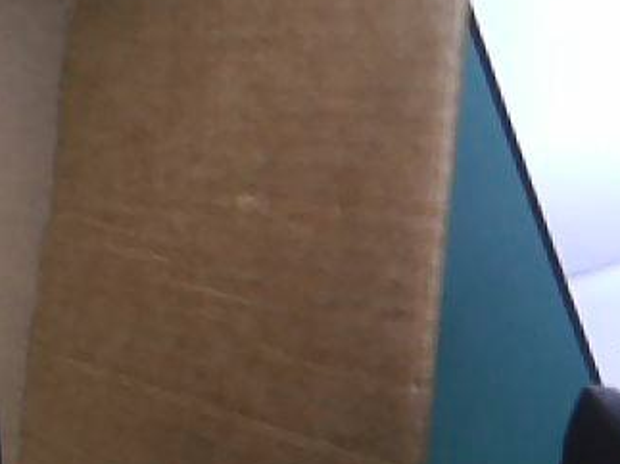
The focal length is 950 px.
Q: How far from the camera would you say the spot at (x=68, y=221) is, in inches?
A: Approximately 7.6 inches.
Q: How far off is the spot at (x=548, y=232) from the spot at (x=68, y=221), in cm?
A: 13.0 centimetres or so.
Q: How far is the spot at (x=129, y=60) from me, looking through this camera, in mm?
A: Depth: 178 millimetres.
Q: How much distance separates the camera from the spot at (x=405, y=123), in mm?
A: Close to 133 millimetres.
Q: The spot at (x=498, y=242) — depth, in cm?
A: 25.4 centimetres, roughly.
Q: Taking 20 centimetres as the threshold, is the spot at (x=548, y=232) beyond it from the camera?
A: yep
